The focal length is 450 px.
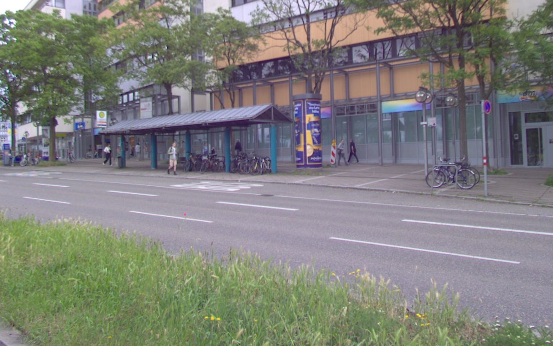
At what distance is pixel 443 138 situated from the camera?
28.2 metres

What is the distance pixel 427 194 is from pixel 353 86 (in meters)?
17.7

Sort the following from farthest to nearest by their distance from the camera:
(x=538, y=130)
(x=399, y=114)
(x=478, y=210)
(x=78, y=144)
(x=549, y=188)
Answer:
(x=78, y=144) → (x=399, y=114) → (x=538, y=130) → (x=549, y=188) → (x=478, y=210)

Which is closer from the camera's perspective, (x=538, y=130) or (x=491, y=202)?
(x=491, y=202)

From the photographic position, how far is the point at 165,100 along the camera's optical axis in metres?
43.9

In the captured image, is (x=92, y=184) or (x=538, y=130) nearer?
(x=92, y=184)

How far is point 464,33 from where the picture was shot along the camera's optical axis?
1855 centimetres

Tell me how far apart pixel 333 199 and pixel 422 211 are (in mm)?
3841

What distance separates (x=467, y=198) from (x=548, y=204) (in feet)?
7.93

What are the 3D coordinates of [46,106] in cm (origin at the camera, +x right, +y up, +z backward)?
(-1705, 477, -3369)

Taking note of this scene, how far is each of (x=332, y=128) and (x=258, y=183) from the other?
34.4ft

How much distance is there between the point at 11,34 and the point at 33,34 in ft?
4.81

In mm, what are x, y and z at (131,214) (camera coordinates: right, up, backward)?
(-3434, -949, -11007)

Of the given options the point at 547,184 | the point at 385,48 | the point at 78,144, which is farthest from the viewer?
the point at 78,144

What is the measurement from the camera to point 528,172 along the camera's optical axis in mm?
22829

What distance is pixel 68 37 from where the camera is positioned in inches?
1611

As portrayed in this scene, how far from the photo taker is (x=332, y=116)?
3017 cm

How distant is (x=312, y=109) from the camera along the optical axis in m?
23.9

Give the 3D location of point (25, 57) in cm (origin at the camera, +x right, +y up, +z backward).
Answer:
(-1881, 841, -3384)

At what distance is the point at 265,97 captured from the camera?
36500mm

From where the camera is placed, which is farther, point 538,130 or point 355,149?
point 355,149

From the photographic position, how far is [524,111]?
25.7m

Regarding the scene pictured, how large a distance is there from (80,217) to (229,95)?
29.2 metres
